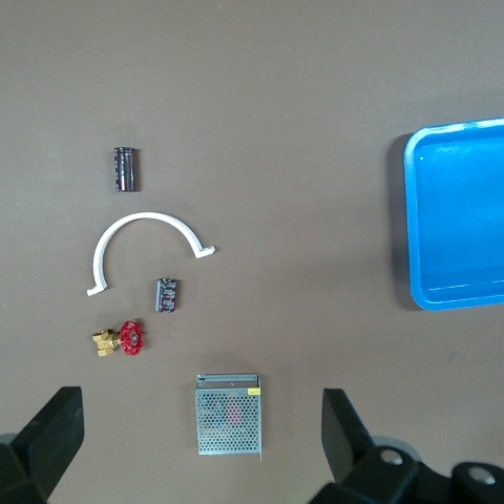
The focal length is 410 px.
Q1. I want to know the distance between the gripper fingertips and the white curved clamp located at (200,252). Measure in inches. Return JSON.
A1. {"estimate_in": 17}

